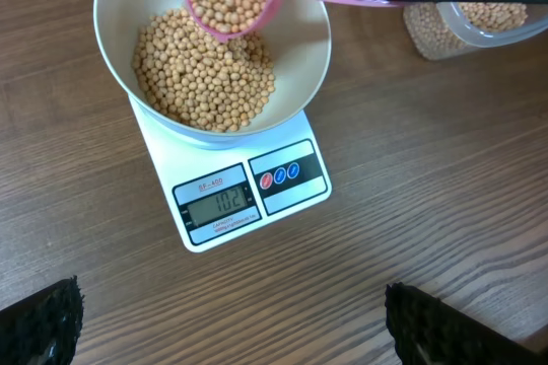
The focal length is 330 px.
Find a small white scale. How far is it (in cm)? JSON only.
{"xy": [235, 188], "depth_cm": 29.9}
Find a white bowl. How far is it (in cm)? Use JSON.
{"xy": [296, 34], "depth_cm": 27.6}
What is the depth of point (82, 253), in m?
0.280
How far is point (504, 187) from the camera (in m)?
0.385
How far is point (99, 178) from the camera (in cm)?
29.3
